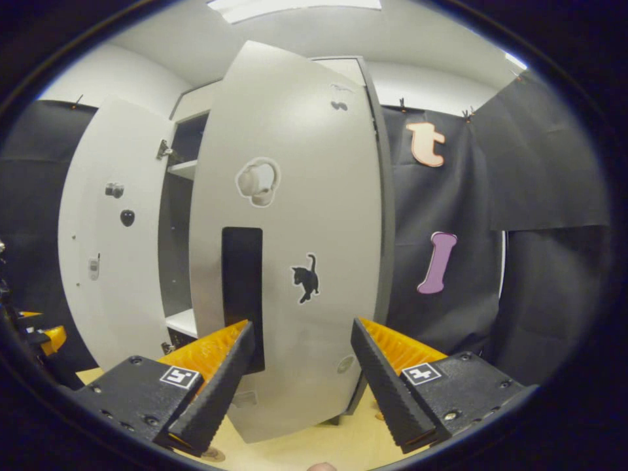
**Question:** distance camera the point at (415, 197)
Report lengths in millimeters.
**Answer:** Along the camera's viewing axis, the point at (415, 197) is 851 mm out.

**Question:** How far is the point at (443, 328) from me, looking through this camera? Report lengths in millimeters.
**Answer:** The estimated depth of the point at (443, 328) from the camera is 786 mm.

**Question:** Report the depth value at the point at (377, 250). Report lengths in millimeters.
**Answer:** From where the picture was taken, the point at (377, 250) is about 322 mm away.

**Question:** Where along the depth axis is the point at (355, 212), counting from the camera? Report lengths in millimeters.
**Answer:** In this image, the depth of the point at (355, 212) is roughly 299 mm.

